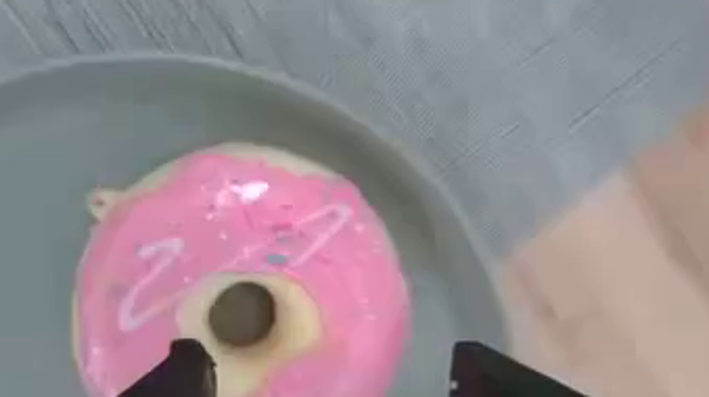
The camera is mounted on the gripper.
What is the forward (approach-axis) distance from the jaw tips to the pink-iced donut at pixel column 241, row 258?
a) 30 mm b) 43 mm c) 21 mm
b

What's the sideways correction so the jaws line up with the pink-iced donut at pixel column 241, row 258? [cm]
Left by 1.7 cm

